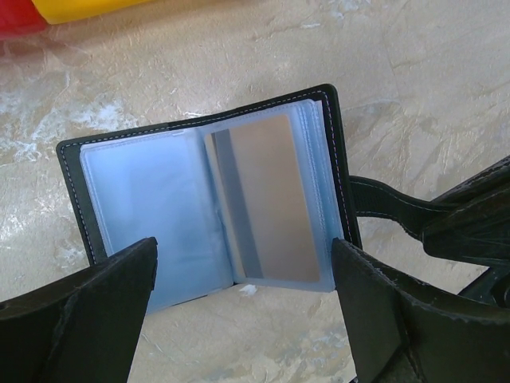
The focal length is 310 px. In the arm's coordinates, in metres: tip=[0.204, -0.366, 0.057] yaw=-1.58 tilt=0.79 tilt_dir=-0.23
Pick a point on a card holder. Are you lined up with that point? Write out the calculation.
Card holder: pixel (237, 191)
Going straight down, the gripper lands at: (234, 234)
Error right in the picture ≈ 0.002 m
Error up in the picture ≈ 0.024 m
Picture right, in the arm's axes = (cos(yaw), sin(yaw)) = (cos(-1.58), sin(-1.58)) = (-0.009, -1.000)
Picture up, in the arm's axes = (-sin(yaw), cos(yaw)) = (1.000, -0.009)
Move = error right × picture right + error up × picture up = 0.002 × (-0.009, -1.000) + 0.024 × (1.000, -0.009) = (0.024, -0.002) m
New position = tip + move = (0.204, -0.366) + (0.024, -0.002) = (0.228, -0.368) m
Length of the move = √(0.024² + (-0.002)²) = 0.024 m
Lined up (within 0.02 m)? 0.024 ≥ 0.02, so no
